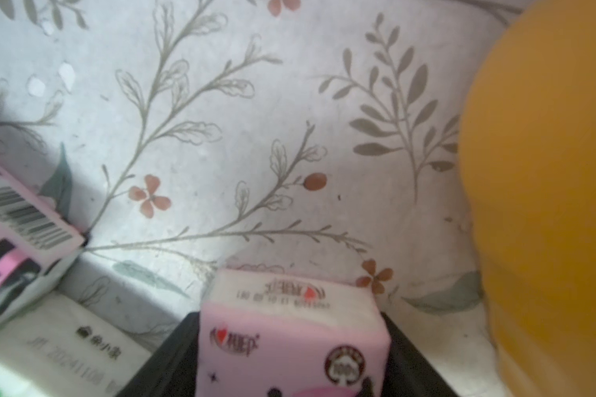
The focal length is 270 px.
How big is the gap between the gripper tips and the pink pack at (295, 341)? 1.0 inches
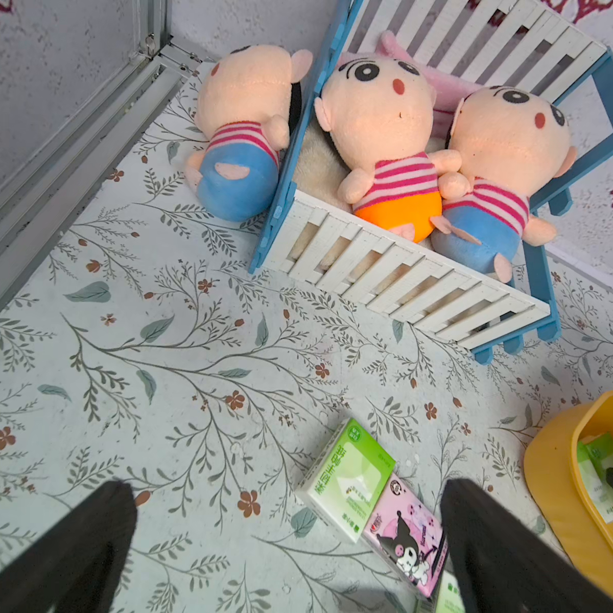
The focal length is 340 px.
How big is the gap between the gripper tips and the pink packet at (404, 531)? 9.3 inches
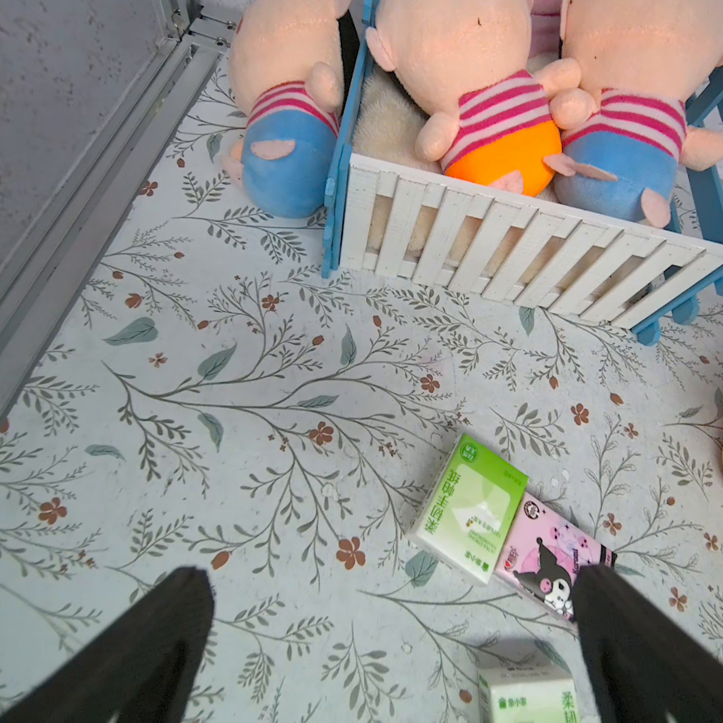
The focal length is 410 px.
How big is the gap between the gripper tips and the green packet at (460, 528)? 6.6 inches
